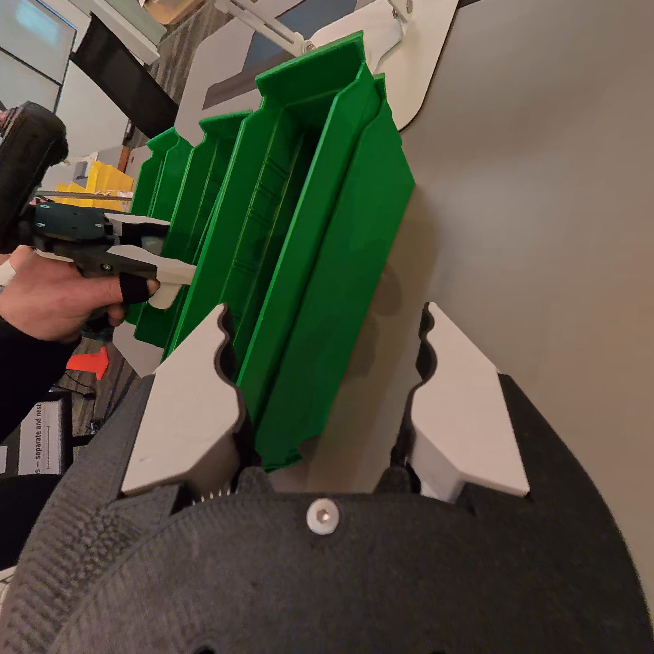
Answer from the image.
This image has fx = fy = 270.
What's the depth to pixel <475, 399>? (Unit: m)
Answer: 0.078 meters.
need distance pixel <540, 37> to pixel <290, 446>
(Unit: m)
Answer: 0.385 meters.
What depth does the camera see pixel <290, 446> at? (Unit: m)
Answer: 0.231 meters.
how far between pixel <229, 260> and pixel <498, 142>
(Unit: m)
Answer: 0.241 meters.
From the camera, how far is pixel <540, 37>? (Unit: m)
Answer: 0.216 meters.
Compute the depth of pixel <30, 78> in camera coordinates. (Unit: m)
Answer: 3.341 meters.
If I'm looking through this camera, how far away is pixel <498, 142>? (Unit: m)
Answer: 0.223 meters.
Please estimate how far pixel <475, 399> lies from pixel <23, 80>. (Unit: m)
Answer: 5.751 meters.
